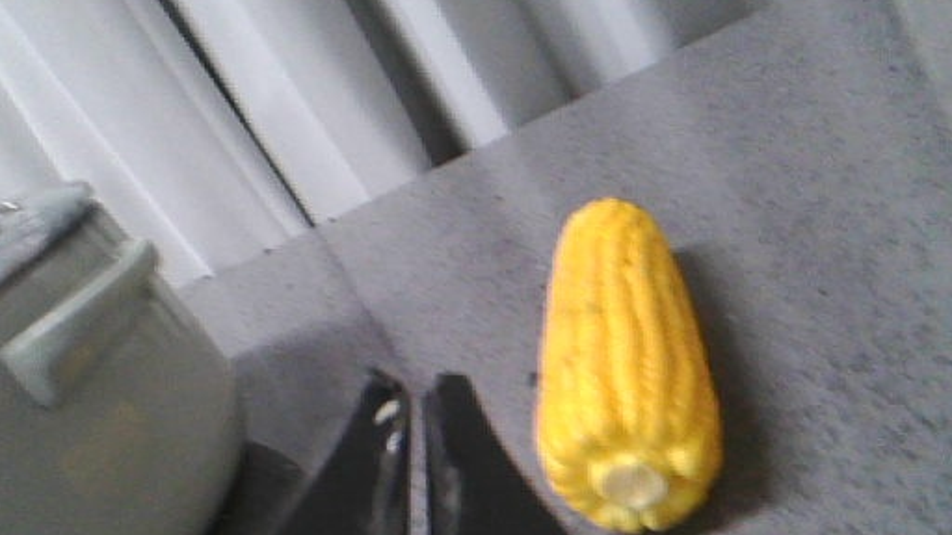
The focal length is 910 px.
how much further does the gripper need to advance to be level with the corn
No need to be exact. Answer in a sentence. I'd say 0.11 m.
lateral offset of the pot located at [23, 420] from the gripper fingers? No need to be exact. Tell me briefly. Maybe 0.13 m to the left.
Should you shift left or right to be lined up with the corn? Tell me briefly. Hmm, right.
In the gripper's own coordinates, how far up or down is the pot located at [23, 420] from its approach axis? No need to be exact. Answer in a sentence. It's 0.11 m down in the gripper's frame.
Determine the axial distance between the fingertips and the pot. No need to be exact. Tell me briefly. Looks like 0.17 m.
